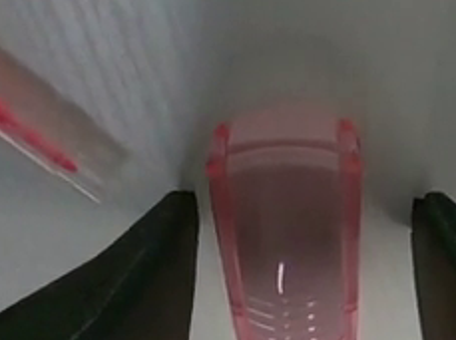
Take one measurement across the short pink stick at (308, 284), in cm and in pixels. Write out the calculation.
True span ~ 2.4 cm
Edge pixels: (228, 284), (357, 284)
Span in pixels = 357 - 228 = 129 px
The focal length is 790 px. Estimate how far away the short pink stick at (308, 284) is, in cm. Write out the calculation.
Depth = focal length * true span / span in pixels = 790 * 2.4 / 129 = 14.7 cm
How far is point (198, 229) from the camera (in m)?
0.143
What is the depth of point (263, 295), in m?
0.144
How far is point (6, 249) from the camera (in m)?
0.154
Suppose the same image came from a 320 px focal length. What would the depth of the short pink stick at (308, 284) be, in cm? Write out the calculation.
Depth = focal length * true span / span in pixels = 320 * 2.4 / 129 = 6.0 cm
